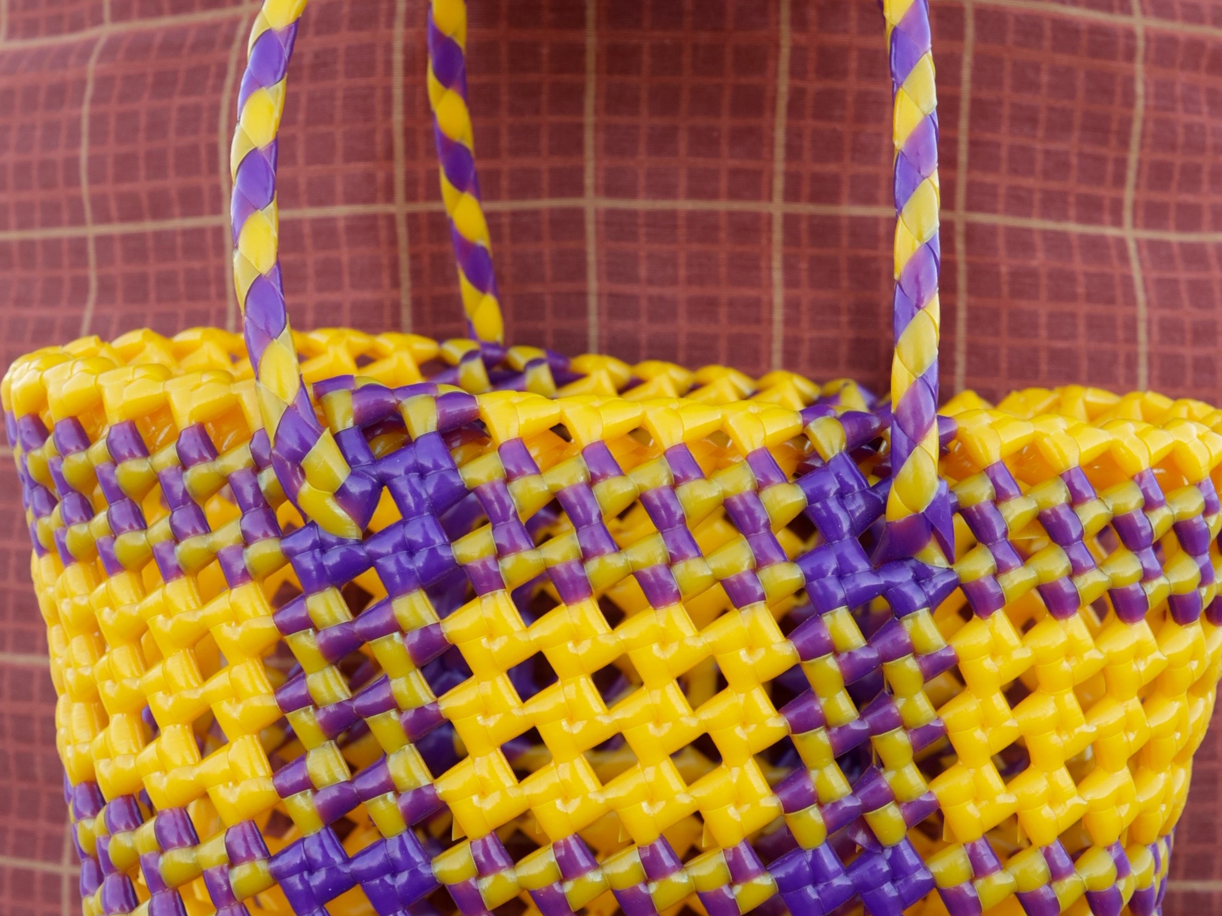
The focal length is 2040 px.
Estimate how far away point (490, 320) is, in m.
0.375
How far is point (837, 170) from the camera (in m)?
0.383
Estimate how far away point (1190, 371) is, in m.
0.400
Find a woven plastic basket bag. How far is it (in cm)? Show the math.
Location: (613, 708)
Edge pixels: (57, 645), (1189, 760)
Apparent span = √((1189 - 57)² + (760 - 645)²) = 1138 px
Actual span ≈ 17.8 cm
Distance from the camera = focal length × actual span / apparent span = 2040 × 17.8 / 1138 = 31.9 cm
